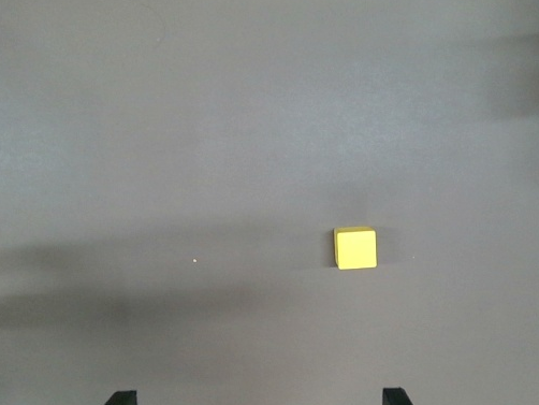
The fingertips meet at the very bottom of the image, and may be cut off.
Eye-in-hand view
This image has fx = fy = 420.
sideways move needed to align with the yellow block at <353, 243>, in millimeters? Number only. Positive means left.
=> -100
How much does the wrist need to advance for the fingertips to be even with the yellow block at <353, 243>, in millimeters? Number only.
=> 383
